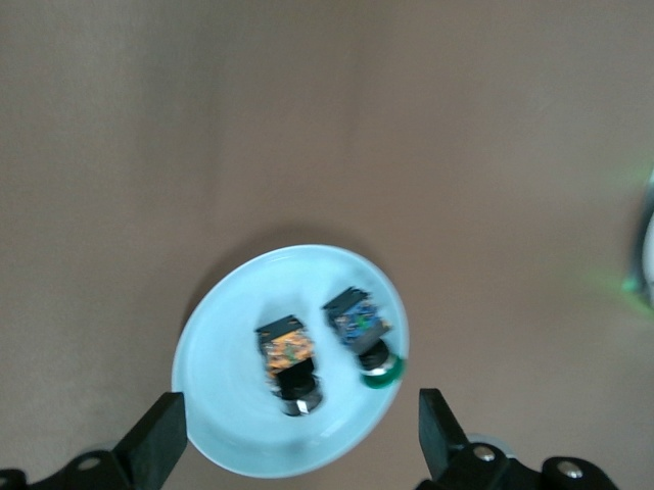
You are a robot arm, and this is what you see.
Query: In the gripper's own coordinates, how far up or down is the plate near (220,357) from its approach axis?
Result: Down by 2.7cm
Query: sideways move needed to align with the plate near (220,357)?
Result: Left by 7.0cm
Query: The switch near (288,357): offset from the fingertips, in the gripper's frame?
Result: Left by 1.9cm, down by 2.4cm, forward by 11.2cm
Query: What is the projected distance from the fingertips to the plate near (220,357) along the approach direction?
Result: 12.1cm
